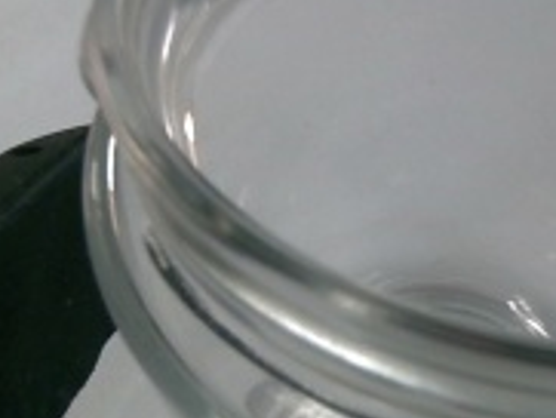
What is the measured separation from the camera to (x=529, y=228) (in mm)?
162

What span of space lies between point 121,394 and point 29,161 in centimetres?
8.1

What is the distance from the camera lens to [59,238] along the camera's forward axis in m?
0.079

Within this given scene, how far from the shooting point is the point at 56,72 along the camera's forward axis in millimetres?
215

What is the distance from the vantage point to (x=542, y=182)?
0.554 feet

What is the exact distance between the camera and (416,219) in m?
0.167

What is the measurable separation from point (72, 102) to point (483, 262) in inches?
4.95

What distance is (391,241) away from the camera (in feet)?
0.537

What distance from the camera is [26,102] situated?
20.9 cm

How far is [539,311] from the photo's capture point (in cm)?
14.3

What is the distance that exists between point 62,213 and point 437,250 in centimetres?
10.3

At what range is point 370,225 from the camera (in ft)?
0.548

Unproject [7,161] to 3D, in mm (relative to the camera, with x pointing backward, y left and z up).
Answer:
(-81, 29, 5)

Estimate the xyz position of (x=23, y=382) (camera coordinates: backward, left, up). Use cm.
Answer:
(-7.4, 2.5, -1.8)

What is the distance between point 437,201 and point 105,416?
0.090 m

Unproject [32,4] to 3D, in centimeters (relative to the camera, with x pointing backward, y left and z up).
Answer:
(-23.9, 7.7, 6.6)
